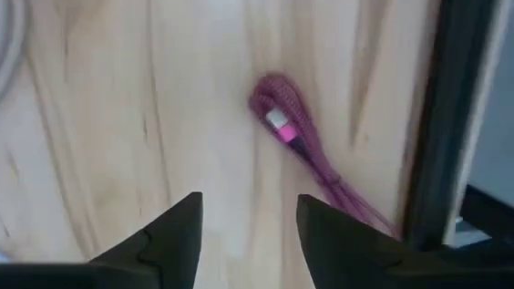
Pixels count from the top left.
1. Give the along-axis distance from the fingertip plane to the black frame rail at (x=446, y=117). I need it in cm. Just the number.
9.3
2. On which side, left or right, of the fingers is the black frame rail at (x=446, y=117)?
right
